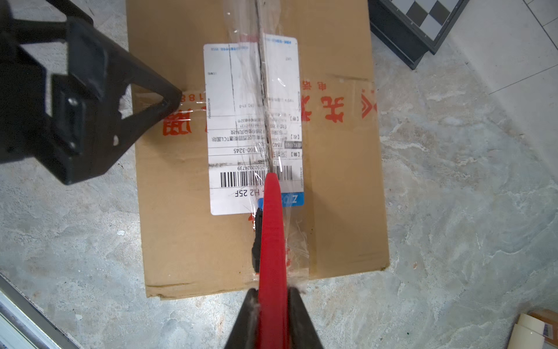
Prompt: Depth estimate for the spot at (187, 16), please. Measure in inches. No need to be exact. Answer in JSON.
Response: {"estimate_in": 6}

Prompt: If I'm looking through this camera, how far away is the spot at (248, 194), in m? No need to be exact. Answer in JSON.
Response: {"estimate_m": 0.16}

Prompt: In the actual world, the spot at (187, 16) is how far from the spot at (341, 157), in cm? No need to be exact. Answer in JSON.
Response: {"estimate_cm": 16}

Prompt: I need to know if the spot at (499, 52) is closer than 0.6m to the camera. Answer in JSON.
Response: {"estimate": true}

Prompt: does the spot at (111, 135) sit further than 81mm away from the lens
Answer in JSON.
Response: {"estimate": true}

